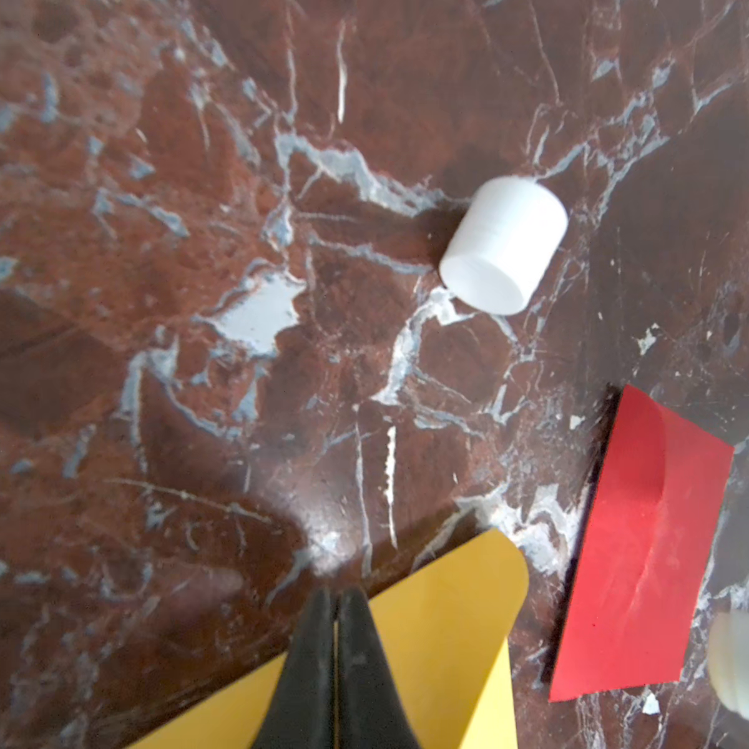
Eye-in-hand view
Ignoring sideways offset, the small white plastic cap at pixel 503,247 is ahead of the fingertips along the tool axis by 0.036 metres.
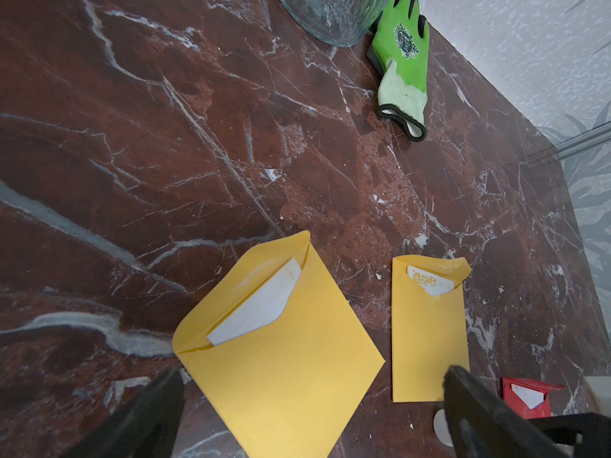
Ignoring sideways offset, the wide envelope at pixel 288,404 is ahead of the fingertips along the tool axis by 0.039 metres.
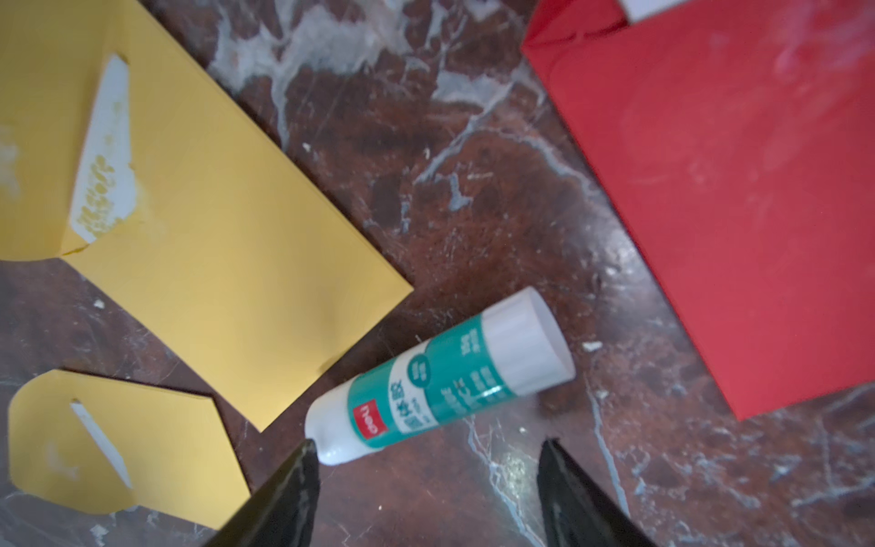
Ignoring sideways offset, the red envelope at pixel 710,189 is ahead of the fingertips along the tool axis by 0.007 metres.
